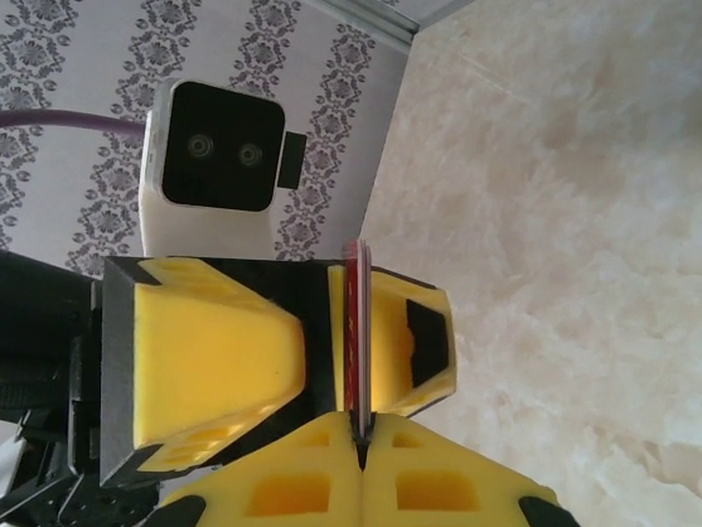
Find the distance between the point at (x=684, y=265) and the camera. 0.309 m, roughly.
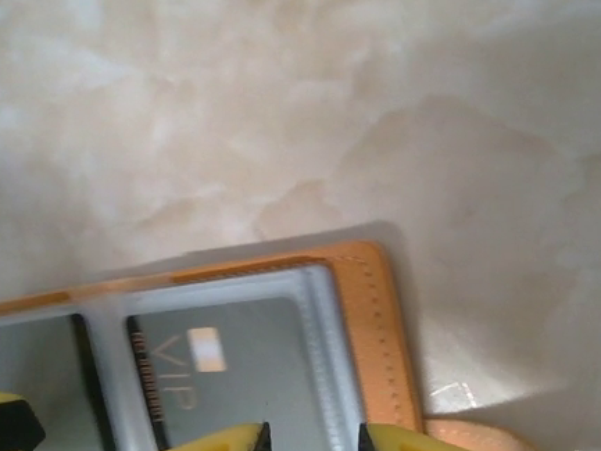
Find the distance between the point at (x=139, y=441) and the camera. 0.148 m, roughly.
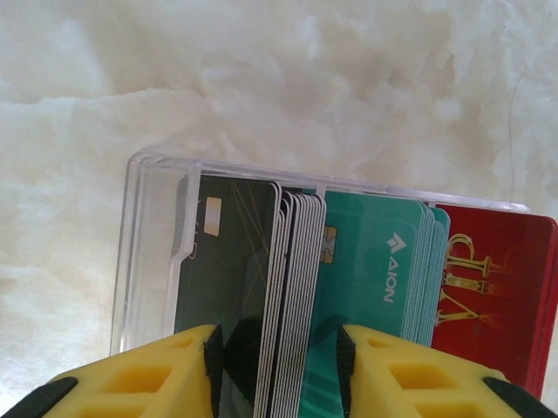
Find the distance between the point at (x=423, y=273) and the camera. 0.091 m, roughly.
